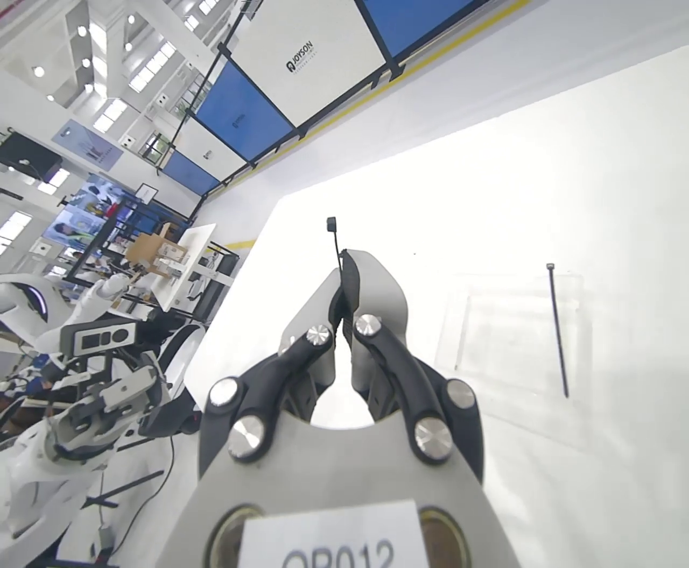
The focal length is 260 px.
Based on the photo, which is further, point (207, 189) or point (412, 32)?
point (207, 189)

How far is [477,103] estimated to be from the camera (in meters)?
1.327

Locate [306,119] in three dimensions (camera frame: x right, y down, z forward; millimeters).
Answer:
(-486, -1801, 2832)

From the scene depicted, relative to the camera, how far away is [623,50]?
94.6cm

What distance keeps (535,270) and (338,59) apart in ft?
8.972

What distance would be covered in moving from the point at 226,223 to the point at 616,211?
3.789m

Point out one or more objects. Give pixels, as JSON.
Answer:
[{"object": "black zip tie", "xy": [331, 225]}]

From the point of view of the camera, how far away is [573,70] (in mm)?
1051

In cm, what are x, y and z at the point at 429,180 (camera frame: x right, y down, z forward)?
(12.8, -14.2, 37.4)

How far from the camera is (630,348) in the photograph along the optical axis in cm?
16.9

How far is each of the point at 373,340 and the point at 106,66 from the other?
6638 mm

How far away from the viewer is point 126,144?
438.1 cm

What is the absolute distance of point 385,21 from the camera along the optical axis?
182.6 centimetres

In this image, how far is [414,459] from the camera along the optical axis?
55 millimetres

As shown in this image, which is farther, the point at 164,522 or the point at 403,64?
the point at 403,64

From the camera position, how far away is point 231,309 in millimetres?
619

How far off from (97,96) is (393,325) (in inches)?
275.63

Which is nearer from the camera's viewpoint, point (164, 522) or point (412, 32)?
point (164, 522)
